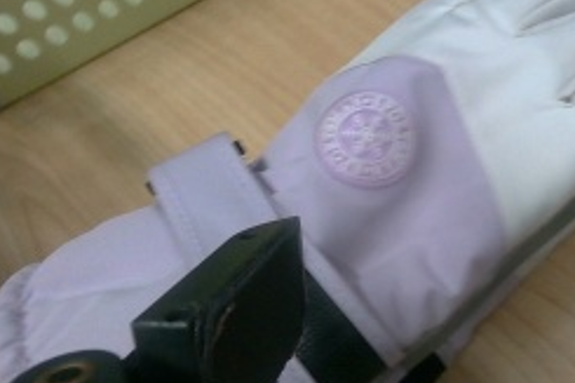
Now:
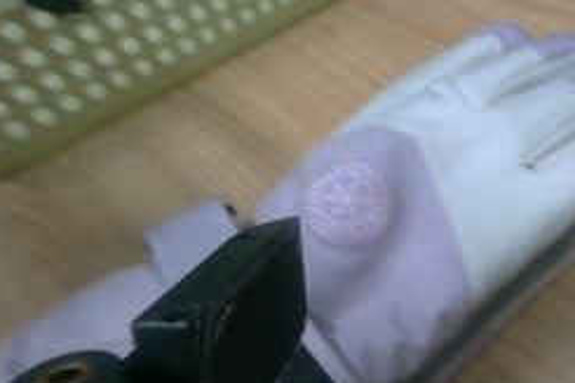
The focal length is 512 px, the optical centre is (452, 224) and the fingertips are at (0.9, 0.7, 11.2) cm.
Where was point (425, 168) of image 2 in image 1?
[453, 100]
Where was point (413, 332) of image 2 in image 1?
[443, 278]
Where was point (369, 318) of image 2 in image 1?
[395, 264]
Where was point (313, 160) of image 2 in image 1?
[327, 92]
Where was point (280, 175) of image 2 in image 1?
[289, 112]
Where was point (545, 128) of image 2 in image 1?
out of view
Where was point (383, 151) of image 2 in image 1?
[406, 82]
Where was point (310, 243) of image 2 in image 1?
[328, 184]
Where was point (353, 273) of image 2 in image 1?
[376, 215]
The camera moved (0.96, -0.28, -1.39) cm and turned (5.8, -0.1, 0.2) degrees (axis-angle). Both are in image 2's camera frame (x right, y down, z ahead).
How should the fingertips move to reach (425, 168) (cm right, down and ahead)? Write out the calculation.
Match in image 1: (453, 100)
Lens distortion: small
Without the rotation = (453, 100) rotated by (-5.8, 0.1, -0.2) degrees = (454, 154)
Shift in x = 454 - 425 = 29 px
Pixels from centre = 454 - 452 = 2 px
Depth = (focal length × move right - pixels from centre × move ahead) / shift = (512 × 0.96 - 2 × (-1.39)) / 29 = (491.52 - (-2.78)) / 29 = 494.3 / 29 = 17.0 cm
Right of the camera = (x - centre x) × depth / focal length = (425 - 452) × 17.0 / 512 = -0.9 cm
Down from the camera = (y - centre y) × depth / focal length = (168 - 224) × 17.0 / 512 = -1.9 cm
Offset = (right, down, depth) - fingertips = (-0.9, -1.9, 17.0) - (0.9, 0.7, 11.2) = (-1.8, -2.6, 5.8) cm
Between the fingers? no
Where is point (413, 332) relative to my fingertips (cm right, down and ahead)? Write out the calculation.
Match in image 1: (443, 278)
Lens distortion: small
Without the rotation = (443, 278) rotated by (-5.8, 0.1, -0.2) degrees = (444, 331)
Shift in x = 444 - 413 = 31 px
Pixels from centre = 444 - 452 = -8 px
Depth = (focal length × move right - pixels from centre × move ahead) / shift = (512 × 0.96 - (-8) × (-1.39)) / 31 = (491.52 - 11.12) / 31 = 480.4 / 31 = 15.5 cm
Right of the camera = (x - centre x) × depth / focal length = (413 - 452) × 15.5 / 512 = -1.2 cm
Down from the camera = (y - centre y) × depth / focal length = (332 - 224) × 15.5 / 512 = 3.3 cm
Offset = (right, down, depth) - fingertips = (-1.2, 3.3, 15.5) - (0.9, 0.7, 11.2) = (-2.1, 2.6, 4.3) cm
Between the fingers? no
